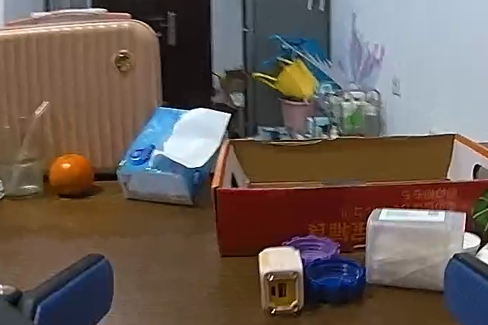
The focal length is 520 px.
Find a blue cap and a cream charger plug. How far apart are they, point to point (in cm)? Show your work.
Blue cap: pixel (335, 280), depth ≈ 41.0 cm
Cream charger plug: pixel (281, 282), depth ≈ 39.2 cm
Offset across the image ≈ 4.4 cm
Depth offset = 41.0 − 39.2 = 1.8 cm
Total distance = √(offset across the image² + depth offset²) = √(4.4² + 1.8²) = 4.8 cm
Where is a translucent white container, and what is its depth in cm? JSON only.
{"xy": [412, 248], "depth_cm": 41.3}
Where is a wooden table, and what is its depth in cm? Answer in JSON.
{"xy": [158, 272], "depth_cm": 46.4}
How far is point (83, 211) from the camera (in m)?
0.628
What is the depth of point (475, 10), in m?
1.508
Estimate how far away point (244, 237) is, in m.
0.490
